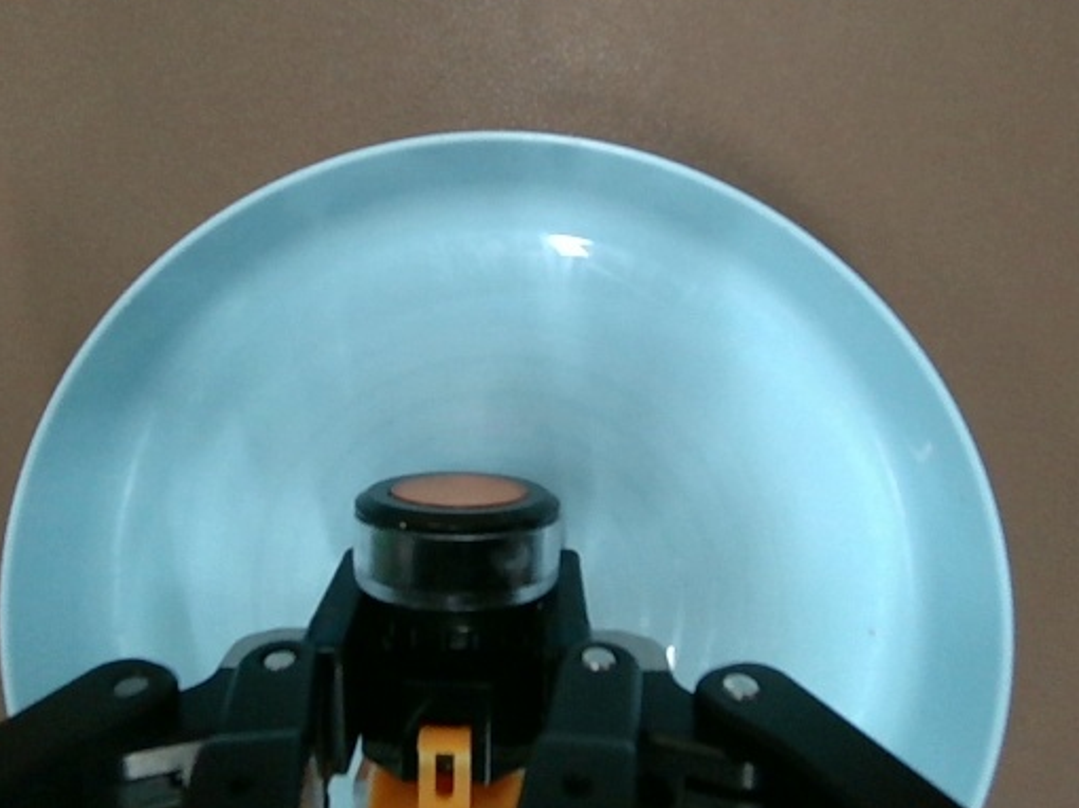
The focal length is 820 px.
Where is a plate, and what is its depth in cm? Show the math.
Location: (572, 316)
Edges: (53, 399), (990, 494)
Size in the image = sqrt((990 - 53)^2 + (494 - 399)^2) = 942 px
Physical size: about 17.0 cm
Distance from the camera = focal length * physical size / size in the image = 820 * 17.0 / 942 = 14.8 cm
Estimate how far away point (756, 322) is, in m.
0.157
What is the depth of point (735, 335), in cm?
15.8
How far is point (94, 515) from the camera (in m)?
0.161
